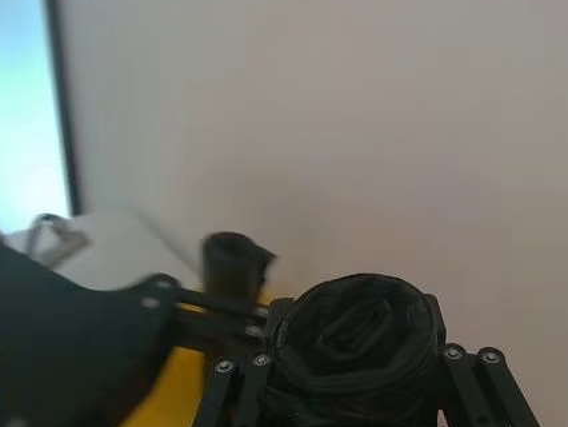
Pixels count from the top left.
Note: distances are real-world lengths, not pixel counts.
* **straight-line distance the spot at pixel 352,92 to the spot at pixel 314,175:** 8 cm
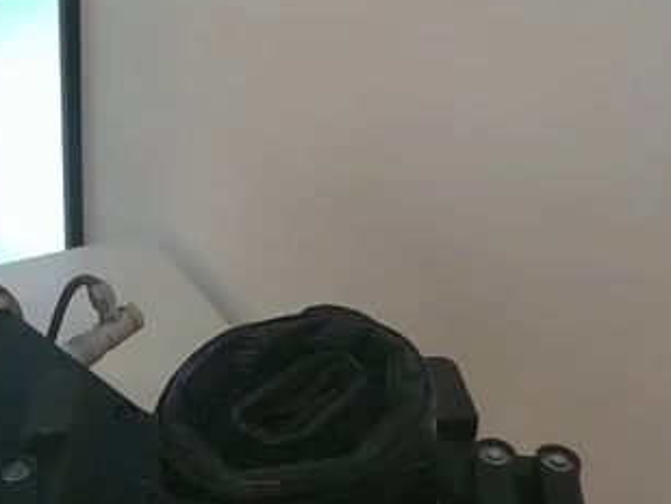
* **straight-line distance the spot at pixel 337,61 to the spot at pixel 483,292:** 15 cm
